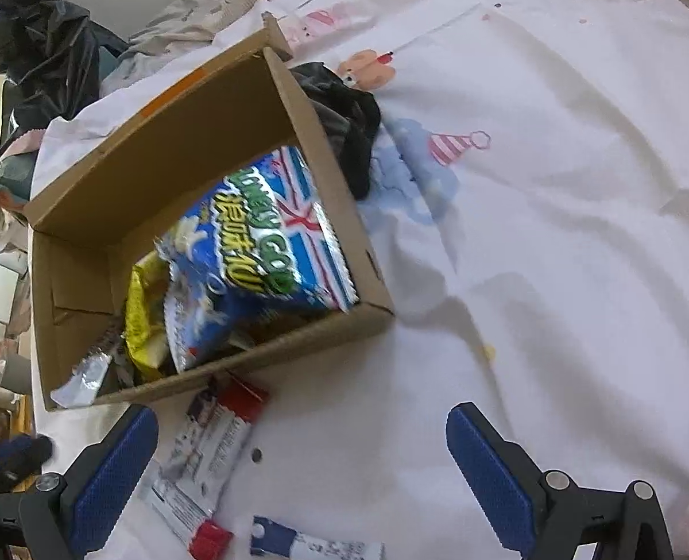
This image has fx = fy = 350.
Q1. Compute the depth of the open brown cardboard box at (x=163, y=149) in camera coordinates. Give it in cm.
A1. 24.3 cm.

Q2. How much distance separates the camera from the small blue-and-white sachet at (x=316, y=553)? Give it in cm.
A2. 16.1 cm.

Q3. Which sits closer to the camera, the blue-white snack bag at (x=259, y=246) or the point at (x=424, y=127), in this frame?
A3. The blue-white snack bag at (x=259, y=246).

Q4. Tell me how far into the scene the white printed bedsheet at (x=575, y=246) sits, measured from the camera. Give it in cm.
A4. 19.1 cm.

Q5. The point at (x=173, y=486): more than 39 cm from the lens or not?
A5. No.

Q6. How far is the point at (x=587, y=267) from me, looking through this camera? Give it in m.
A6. 0.181 m.

